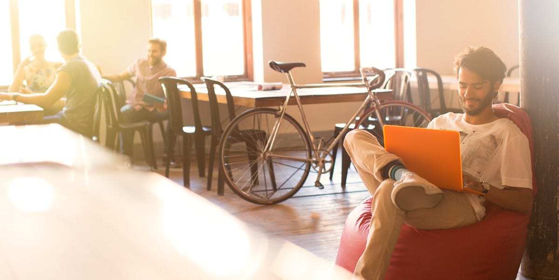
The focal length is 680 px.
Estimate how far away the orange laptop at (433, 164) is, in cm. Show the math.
Edge pixels: (384, 125), (483, 194)
Physical size ≈ 44.6 cm
Size in the image = √((483 − 384)² + (194 − 125)²) = 121 px
Depth = focal length × physical size ÷ size in the image = 680 × 44.6 ÷ 121 = 250.6 cm
